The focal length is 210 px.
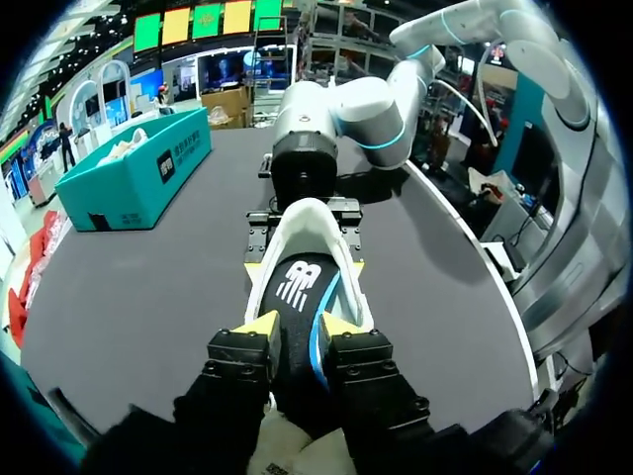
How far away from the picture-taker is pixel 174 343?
17.6 cm

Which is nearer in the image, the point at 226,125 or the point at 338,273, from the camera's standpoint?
the point at 338,273

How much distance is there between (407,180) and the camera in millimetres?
486

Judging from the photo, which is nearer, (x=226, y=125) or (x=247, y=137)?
(x=247, y=137)

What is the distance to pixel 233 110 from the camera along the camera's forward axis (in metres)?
2.363

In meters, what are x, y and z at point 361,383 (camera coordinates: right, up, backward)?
(0.021, -0.058, -0.065)

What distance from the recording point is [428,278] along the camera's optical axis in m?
0.264

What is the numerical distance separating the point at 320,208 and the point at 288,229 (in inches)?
1.25

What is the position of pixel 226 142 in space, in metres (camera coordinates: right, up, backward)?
(-0.269, 0.306, -0.611)

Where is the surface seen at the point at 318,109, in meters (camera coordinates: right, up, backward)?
(0.018, 0.191, -0.277)

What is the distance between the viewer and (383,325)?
8.44 inches

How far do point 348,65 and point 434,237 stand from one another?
2.022 m

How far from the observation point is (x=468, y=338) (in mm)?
190

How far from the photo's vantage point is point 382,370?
0.071 metres

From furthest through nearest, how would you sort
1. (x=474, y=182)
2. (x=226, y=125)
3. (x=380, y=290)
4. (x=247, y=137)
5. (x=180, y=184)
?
(x=226, y=125) → (x=474, y=182) → (x=247, y=137) → (x=180, y=184) → (x=380, y=290)

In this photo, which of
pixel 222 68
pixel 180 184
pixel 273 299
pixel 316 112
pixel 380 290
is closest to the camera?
pixel 273 299

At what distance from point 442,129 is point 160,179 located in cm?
284.2

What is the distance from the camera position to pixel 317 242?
178mm

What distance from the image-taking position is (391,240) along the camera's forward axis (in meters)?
0.317

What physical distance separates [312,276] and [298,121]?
0.213 meters

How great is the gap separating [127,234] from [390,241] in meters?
0.474

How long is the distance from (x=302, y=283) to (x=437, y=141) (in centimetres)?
279.4

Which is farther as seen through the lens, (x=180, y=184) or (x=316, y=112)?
(x=180, y=184)
